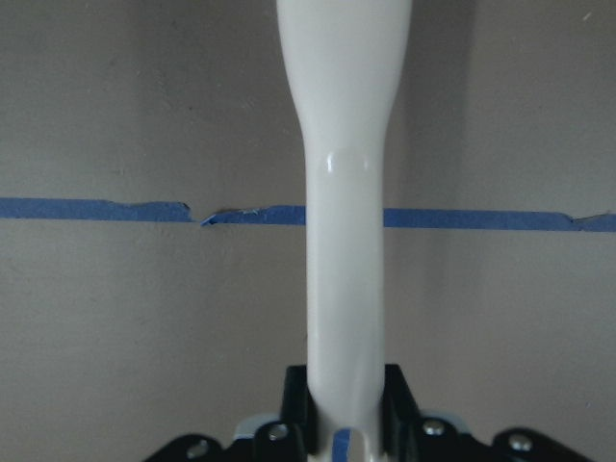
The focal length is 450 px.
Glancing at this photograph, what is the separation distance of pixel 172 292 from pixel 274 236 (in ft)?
0.20

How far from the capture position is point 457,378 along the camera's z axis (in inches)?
10.06

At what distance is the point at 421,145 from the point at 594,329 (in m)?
0.15

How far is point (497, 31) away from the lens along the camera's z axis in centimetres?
19.4

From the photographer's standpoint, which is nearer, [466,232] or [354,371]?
[354,371]

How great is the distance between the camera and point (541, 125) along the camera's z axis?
0.688 ft

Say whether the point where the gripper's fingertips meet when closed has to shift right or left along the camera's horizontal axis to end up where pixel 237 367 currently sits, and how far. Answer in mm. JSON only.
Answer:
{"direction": "left", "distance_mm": 52}

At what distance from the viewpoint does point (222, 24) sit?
188 mm

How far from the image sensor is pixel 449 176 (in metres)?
0.21

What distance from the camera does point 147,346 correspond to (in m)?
0.24

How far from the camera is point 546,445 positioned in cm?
10.3

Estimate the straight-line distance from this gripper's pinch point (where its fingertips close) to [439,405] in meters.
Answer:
0.13

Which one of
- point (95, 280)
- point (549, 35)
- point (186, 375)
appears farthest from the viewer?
point (186, 375)

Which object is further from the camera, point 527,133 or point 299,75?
point 527,133

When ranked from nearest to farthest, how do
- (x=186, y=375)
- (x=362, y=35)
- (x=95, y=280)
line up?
(x=362, y=35)
(x=95, y=280)
(x=186, y=375)

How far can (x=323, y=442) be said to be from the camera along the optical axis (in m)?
0.13

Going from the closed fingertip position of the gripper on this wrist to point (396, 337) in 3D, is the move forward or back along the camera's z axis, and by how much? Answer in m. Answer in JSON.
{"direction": "forward", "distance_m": 0.083}

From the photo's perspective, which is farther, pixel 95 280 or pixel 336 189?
pixel 95 280

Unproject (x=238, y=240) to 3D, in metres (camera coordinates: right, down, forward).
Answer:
(-0.035, 0.004, 0.220)

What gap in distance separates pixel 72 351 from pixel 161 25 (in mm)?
170

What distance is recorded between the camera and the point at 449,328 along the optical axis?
0.24m

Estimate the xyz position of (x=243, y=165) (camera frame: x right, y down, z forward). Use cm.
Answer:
(-3.1, -3.1, 20.8)

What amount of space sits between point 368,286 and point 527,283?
14.5 centimetres

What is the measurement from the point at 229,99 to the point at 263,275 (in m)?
0.09

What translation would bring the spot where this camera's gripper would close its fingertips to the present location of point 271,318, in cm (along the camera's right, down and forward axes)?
(-3.2, -1.3, 7.6)

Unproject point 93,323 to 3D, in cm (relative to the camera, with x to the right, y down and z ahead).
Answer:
(-11.1, 4.7, 23.1)
